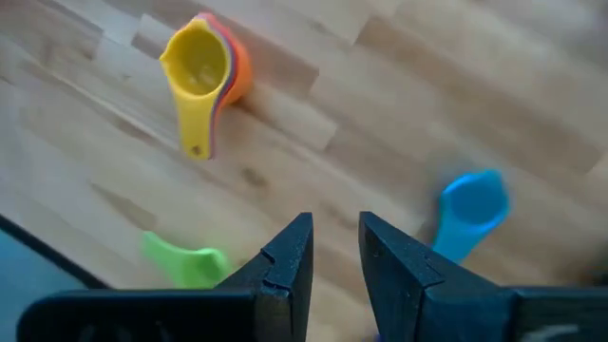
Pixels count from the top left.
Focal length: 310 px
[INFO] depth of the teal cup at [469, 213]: 32.4 centimetres
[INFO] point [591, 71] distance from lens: 31.3 centimetres
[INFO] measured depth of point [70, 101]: 41.0 centimetres
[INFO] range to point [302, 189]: 37.7 centimetres
